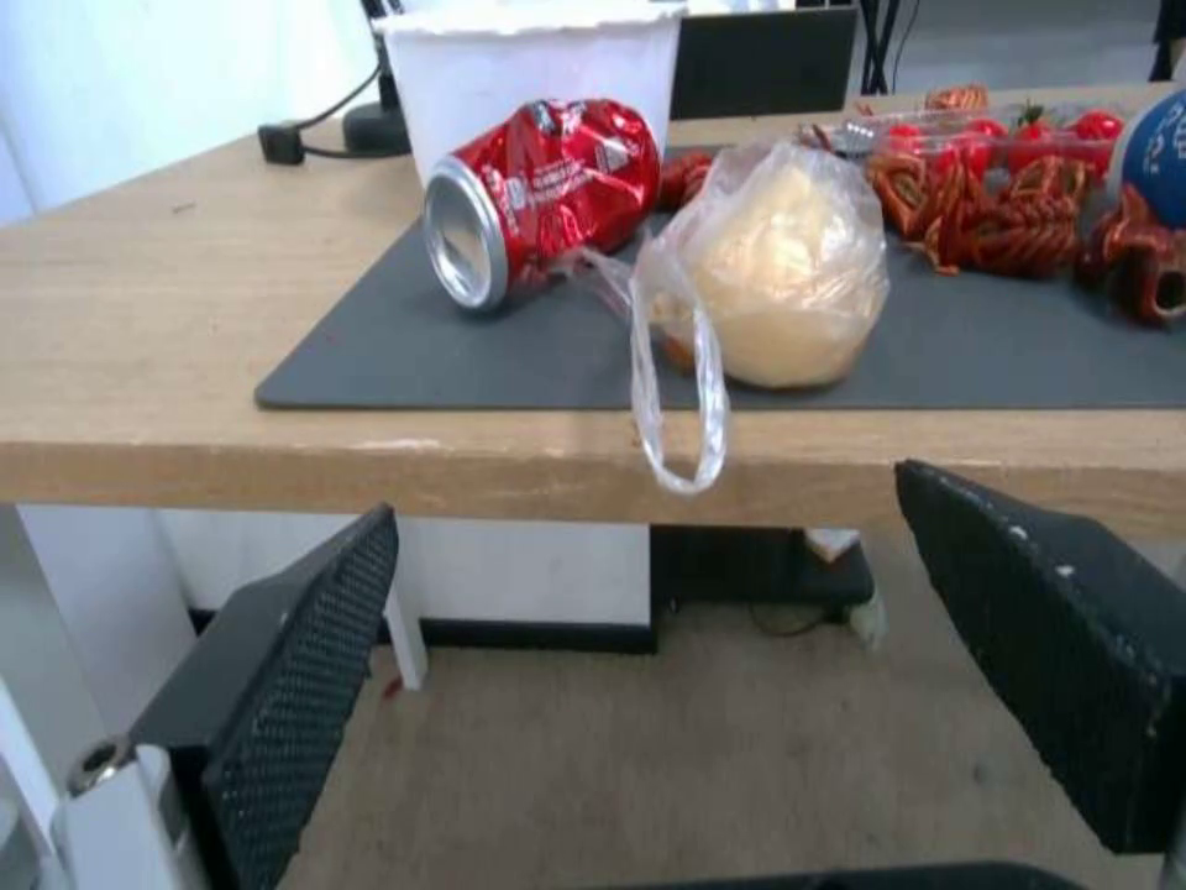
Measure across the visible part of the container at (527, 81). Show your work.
True size ≈ 18.4 cm
Opposite edges: (400, 99), (673, 62)
Size in pixels = √((673 − 400)² + (99 − 62)²) = 275 px
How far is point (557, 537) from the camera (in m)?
1.08
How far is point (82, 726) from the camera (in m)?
0.43
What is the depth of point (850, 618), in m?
1.18
